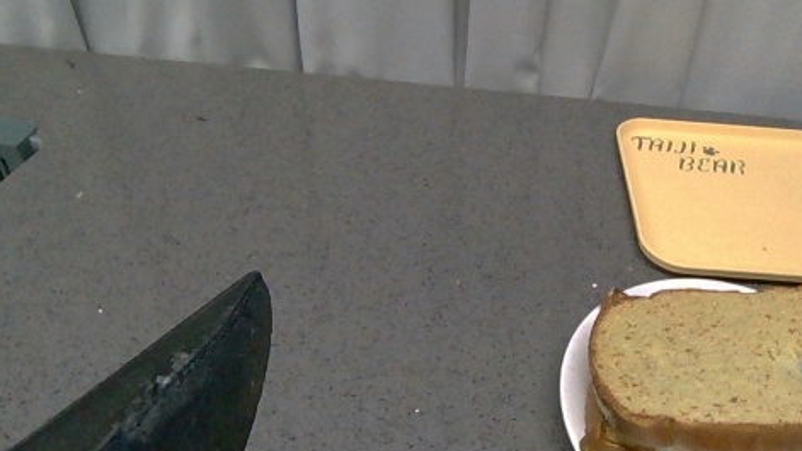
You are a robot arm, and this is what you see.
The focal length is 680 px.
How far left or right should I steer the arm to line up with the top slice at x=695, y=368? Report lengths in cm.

right: 9.7 centimeters

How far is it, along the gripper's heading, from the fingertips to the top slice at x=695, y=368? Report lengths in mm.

174 millimeters

